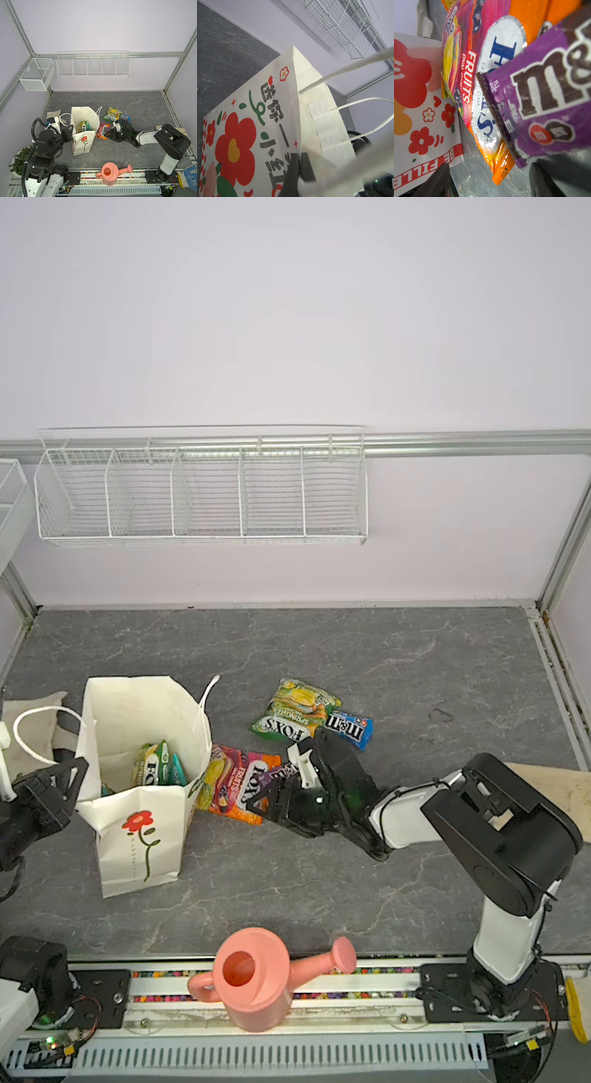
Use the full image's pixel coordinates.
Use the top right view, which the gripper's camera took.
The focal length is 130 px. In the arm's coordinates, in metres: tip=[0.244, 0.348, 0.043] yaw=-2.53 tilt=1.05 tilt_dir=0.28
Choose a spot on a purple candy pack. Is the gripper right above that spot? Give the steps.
Purple candy pack: pixel (560, 106)
Going straight down, the gripper lands at: (499, 164)
Gap right in the picture ≈ 0.046 m
Gap up in the picture ≈ 0.055 m
Picture right, in the arm's axes = (cos(yaw), sin(yaw)) = (cos(-2.53), sin(-2.53)) = (-0.819, -0.574)
Picture up, in the arm's axes = (-sin(yaw), cos(yaw)) = (0.574, -0.819)
Move = gap right · picture right + gap up · picture up = 0.046 · (-0.819, -0.574) + 0.055 · (0.574, -0.819) = (-0.006, -0.071) m
Goal = tip + move = (0.244, 0.348) + (-0.006, -0.071) = (0.238, 0.277) m
Length of the move = √((-0.006)² + (-0.071)²) = 0.071 m
Lined up (within 0.02 m)? 0.071 ≥ 0.02, so no
